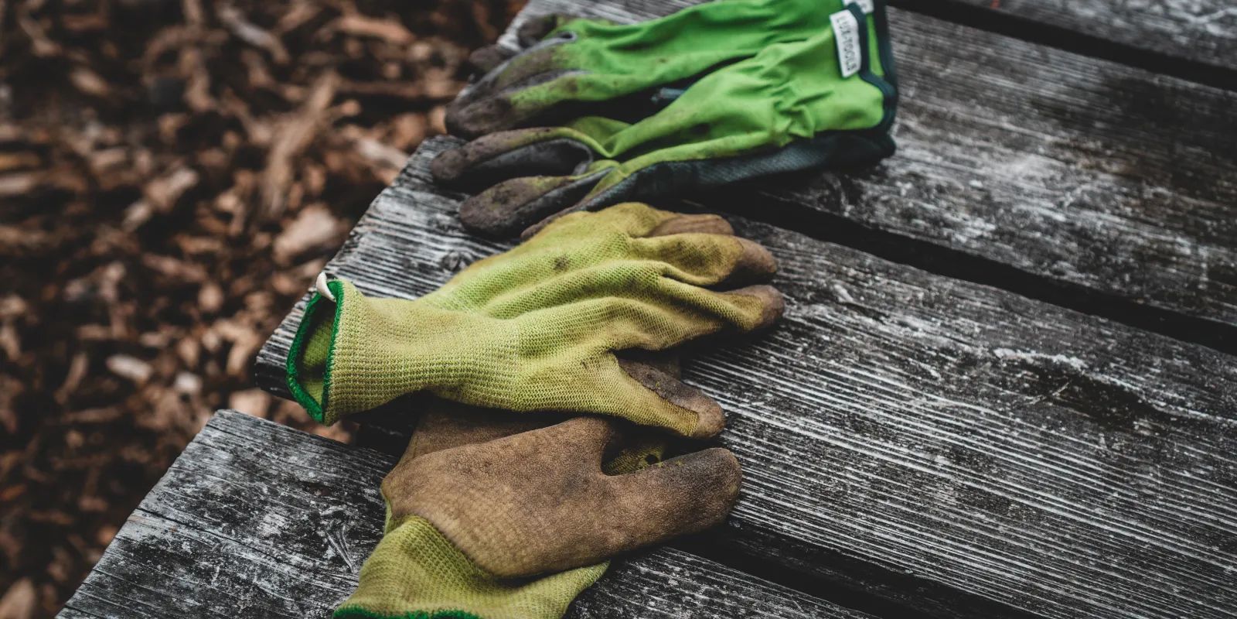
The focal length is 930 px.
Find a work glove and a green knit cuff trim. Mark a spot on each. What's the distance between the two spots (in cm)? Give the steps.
Work glove: at (544, 322), depth: about 40.1 cm
Green knit cuff trim: at (301, 348), depth: about 37.0 cm
Difference across the image: about 9.5 cm
Depth difference = 40.1 - 37.0 = 3.1 cm
Straight-line distance = sqrt(difference across the image^2 + depth difference^2) = sqrt(9.5^2 + 3.1^2) = 10.0 cm
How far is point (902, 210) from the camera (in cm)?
51.4
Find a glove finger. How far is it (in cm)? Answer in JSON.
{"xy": [511, 158], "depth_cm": 49.3}
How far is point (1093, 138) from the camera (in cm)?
56.0
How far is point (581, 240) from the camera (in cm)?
44.5
